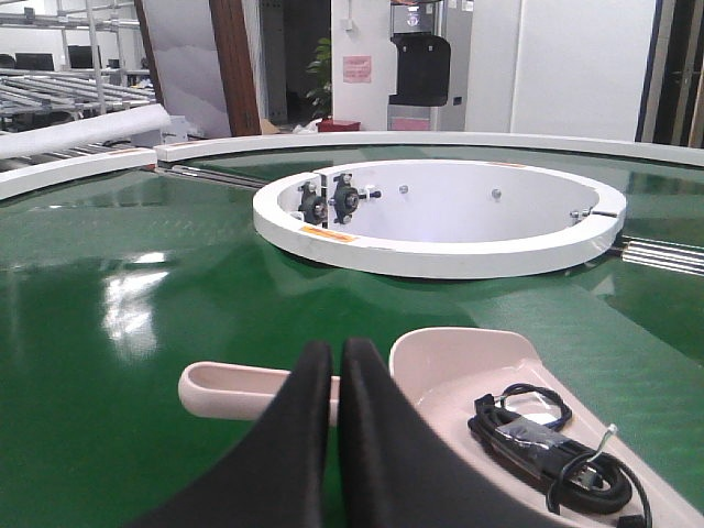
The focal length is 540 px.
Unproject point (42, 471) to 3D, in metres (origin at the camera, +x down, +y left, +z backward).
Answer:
(0.146, 0.185, -0.348)

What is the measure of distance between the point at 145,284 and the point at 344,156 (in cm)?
97.2

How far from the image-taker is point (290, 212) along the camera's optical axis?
95.9cm

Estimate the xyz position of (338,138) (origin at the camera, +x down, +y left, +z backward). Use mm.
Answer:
(-322, -8, -1704)

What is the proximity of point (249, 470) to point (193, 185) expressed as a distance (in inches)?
43.92

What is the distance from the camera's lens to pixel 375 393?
0.09 metres

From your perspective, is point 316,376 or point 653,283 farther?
point 653,283

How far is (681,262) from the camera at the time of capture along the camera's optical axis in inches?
27.67

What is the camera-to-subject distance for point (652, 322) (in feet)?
1.77

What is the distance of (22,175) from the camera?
40.84 inches

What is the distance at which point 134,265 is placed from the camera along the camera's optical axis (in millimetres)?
689

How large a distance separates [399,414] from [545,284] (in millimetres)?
587

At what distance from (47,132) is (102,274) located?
1133 mm

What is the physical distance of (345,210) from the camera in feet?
3.63

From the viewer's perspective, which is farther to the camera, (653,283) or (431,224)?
(431,224)

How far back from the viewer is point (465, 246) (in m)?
0.65

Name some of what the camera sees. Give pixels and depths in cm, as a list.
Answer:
- dustpan (484, 386): 43.0 cm

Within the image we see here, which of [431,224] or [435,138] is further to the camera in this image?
[435,138]
